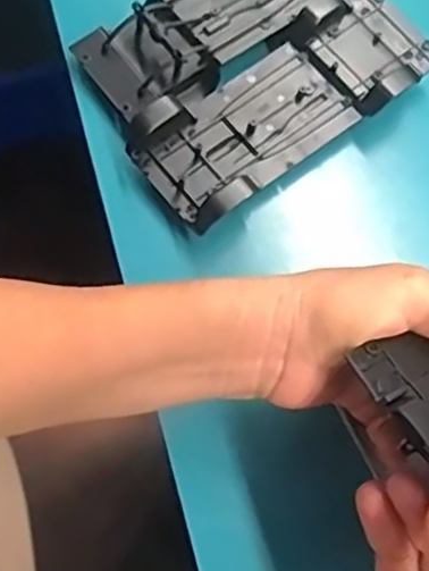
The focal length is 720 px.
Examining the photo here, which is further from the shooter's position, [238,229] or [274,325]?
[238,229]

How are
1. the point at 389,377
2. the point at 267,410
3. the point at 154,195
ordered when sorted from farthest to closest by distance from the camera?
the point at 154,195, the point at 267,410, the point at 389,377

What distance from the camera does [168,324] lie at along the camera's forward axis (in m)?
0.32

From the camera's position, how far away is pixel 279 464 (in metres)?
0.37

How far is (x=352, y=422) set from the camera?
37.5 cm

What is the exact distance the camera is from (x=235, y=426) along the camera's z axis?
0.37 m

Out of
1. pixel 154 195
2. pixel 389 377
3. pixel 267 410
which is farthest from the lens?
pixel 154 195

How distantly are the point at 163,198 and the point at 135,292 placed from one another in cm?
10.9

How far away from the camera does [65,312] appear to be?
1.047 ft

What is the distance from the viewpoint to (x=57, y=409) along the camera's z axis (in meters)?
0.32

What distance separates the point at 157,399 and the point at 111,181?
14.8 centimetres

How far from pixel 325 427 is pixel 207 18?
26.0 cm

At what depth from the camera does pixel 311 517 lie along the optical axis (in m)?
0.37

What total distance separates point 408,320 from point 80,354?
14.1cm

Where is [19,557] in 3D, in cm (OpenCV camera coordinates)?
(-14.3, 20.0, 51.0)

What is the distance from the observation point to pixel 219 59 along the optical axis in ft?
1.48

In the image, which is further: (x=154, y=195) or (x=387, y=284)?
(x=154, y=195)

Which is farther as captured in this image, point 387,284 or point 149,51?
point 149,51

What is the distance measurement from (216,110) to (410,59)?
123 millimetres

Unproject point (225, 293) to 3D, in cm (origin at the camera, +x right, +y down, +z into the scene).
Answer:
(0.4, 0.4, 32.2)

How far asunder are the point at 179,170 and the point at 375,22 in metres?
0.16

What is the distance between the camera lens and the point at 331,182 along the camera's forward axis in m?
0.46

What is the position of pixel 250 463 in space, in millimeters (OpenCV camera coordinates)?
(18, 93, 372)
